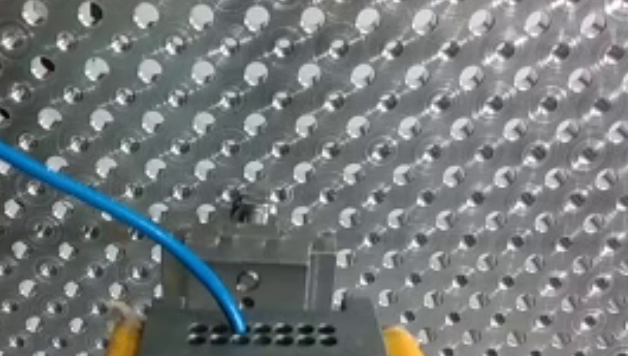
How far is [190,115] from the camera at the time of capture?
0.277m

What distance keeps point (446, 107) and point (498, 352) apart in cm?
12.3

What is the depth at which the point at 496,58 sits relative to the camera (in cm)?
27.4

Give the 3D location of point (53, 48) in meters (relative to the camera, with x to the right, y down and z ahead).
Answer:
(-0.097, -0.048, 0.263)

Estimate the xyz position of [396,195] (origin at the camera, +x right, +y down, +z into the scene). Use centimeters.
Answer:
(3.4, 0.7, 29.6)

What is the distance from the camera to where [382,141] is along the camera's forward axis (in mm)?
286

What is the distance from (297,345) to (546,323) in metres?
0.224

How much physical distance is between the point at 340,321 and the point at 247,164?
15.5 cm

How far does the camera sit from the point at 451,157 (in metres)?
0.290

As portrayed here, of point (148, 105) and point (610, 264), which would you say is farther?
point (610, 264)

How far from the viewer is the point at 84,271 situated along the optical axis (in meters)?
0.304

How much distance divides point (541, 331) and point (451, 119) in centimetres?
11.3

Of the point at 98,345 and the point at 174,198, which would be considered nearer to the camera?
the point at 174,198

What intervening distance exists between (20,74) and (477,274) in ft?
0.669

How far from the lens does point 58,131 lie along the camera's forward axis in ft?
0.908

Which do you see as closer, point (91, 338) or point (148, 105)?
point (148, 105)

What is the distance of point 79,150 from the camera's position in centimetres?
28.0

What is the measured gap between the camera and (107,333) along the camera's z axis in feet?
1.042

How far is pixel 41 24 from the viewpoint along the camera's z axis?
259mm

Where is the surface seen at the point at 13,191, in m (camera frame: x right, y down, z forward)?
(-0.124, 0.005, 0.286)

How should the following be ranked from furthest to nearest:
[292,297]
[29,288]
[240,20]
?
[29,288] > [240,20] > [292,297]

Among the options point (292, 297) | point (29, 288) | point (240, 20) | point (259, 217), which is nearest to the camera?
point (292, 297)

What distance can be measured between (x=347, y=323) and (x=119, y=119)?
0.550ft
